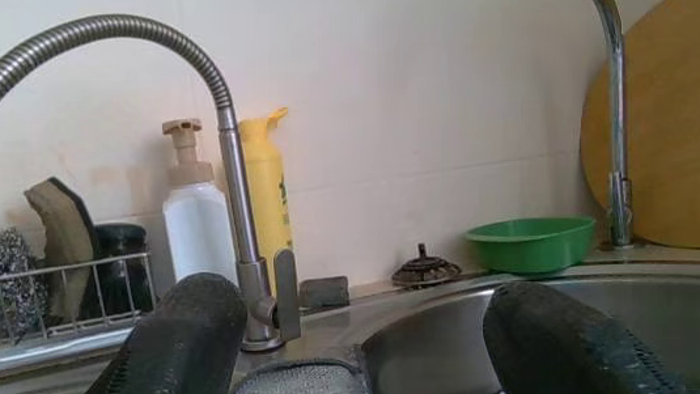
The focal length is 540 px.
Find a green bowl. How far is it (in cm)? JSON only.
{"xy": [541, 244], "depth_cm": 53.8}
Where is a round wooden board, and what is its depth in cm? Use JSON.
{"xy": [688, 46], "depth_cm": 58.5}
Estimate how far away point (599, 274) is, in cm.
54.0
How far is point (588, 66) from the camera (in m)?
0.702
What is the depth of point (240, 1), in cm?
52.6
